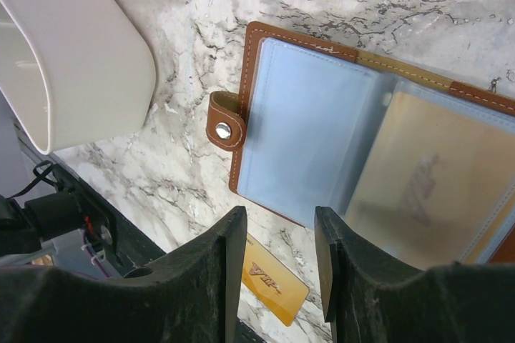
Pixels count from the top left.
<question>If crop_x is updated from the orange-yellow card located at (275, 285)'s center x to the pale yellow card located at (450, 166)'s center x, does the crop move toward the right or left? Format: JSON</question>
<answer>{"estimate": "right"}</answer>
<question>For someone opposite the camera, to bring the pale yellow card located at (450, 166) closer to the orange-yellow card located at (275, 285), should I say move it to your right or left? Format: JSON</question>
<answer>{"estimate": "right"}</answer>
